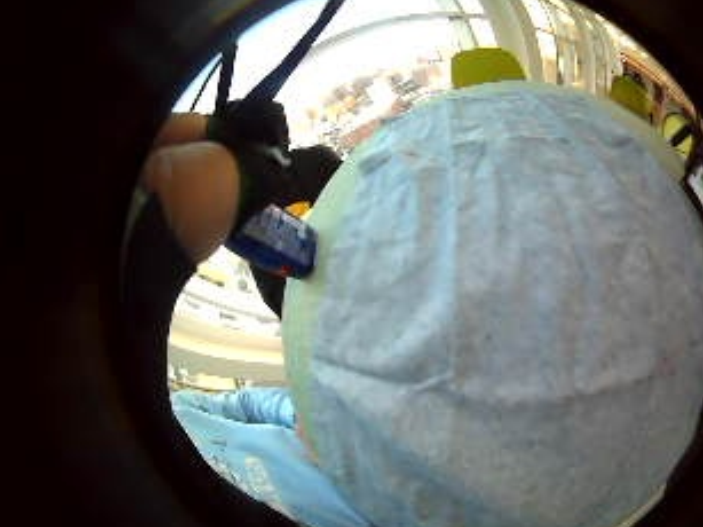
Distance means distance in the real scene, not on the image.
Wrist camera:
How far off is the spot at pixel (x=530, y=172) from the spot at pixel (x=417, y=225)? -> 13.2 centimetres
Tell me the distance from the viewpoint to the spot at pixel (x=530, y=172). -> 10.7 centimetres
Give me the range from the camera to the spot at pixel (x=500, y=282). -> 10.2 centimetres
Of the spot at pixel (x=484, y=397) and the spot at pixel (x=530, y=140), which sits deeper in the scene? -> the spot at pixel (x=530, y=140)
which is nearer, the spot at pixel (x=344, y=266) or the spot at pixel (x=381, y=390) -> the spot at pixel (x=381, y=390)
